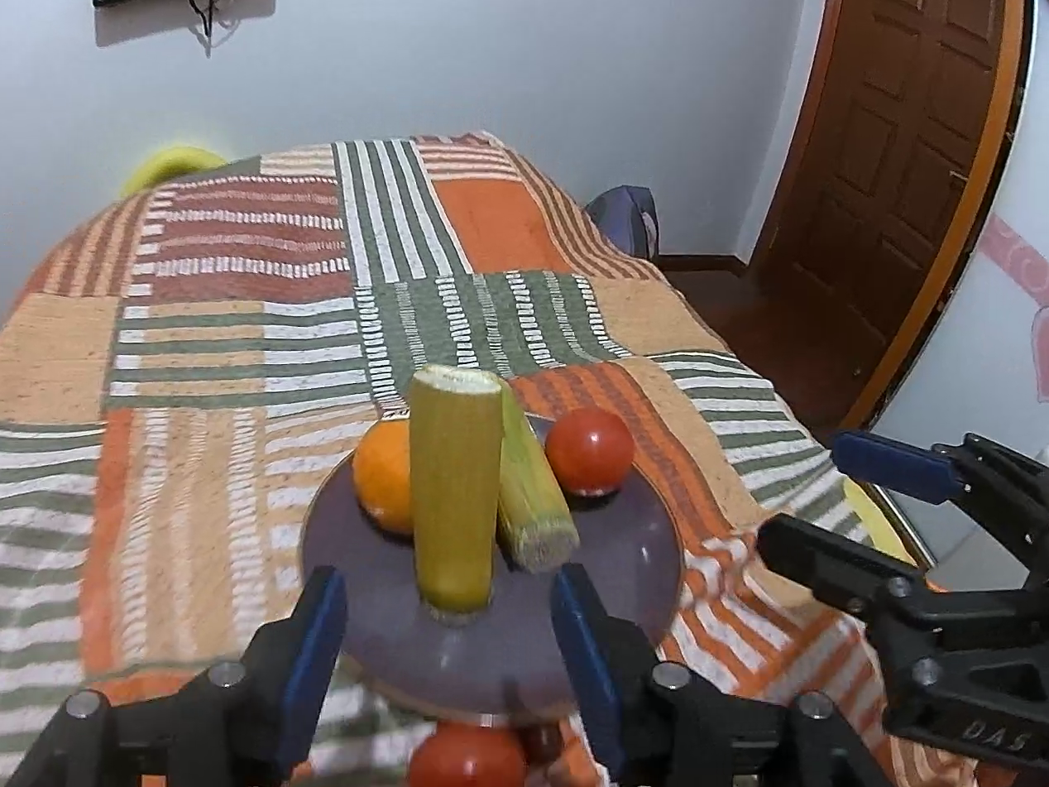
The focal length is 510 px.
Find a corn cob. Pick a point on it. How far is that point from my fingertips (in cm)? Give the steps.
Where the fingertips would meet: pixel (451, 580), depth ≈ 13.1 cm
Corn cob: pixel (452, 405), depth ≈ 18.6 cm
Ahead = object depth - fingertip depth = 18.6 - 13.1 = 5.5 cm
Right of the fingertips ≈ 0.0 cm
Down from the fingertips ≈ -5.1 cm
Total distance = √(ahead² + right² + down²) = √(5.5² + 0.0² + (-5.1)²) = 7.5 cm
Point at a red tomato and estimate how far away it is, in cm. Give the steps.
Position in the image: (590, 446)
Edges: (573, 411), (609, 492)
Apparent span = √((609 - 573)² + (492 - 411)²) = 89 px
True span ≈ 4.9 cm
Distance from the camera = focal length · true span / apparent span = 510 · 4.9 / 89 = 28.1 cm
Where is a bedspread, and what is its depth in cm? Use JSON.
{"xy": [102, 513], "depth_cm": 25.5}
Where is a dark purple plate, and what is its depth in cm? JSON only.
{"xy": [493, 670], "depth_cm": 21.1}
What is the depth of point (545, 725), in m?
0.187
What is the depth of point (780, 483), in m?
0.311
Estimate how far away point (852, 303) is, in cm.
141.6
